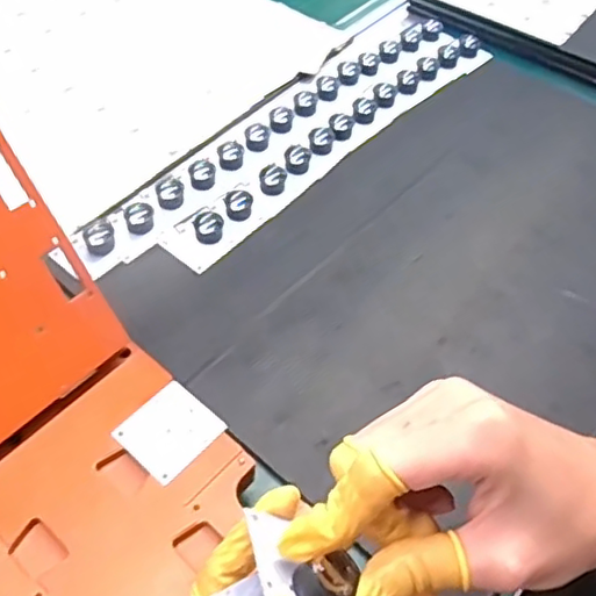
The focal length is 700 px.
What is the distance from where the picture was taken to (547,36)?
711mm

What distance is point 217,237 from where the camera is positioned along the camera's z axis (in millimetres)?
512

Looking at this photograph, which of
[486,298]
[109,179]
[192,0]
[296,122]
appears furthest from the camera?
[192,0]

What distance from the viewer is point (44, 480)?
37.2cm

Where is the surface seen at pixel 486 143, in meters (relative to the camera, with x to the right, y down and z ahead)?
(0.168, -0.138, 0.618)

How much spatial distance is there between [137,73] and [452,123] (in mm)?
299

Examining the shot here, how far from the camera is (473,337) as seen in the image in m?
0.476

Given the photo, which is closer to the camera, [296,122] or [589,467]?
[589,467]

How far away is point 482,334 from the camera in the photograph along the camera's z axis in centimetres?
47.9

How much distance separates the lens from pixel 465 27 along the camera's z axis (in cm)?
71.6

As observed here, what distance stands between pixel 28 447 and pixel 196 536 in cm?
10.5

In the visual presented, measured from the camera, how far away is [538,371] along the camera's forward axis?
0.466 m

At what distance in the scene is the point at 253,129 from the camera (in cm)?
58.4

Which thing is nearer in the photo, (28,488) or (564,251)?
(28,488)

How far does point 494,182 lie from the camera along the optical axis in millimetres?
581

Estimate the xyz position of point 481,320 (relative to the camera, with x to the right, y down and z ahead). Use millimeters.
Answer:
(126, 14, 486)

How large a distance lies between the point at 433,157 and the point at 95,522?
0.404 meters

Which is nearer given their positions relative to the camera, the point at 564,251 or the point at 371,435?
the point at 371,435

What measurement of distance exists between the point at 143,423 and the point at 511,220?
1.074 feet

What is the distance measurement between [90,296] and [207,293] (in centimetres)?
11.0

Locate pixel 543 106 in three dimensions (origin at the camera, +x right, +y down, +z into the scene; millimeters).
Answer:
(234, -184, 661)

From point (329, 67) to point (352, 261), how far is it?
251mm

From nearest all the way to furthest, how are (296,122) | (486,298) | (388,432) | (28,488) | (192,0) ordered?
(388,432)
(28,488)
(486,298)
(296,122)
(192,0)
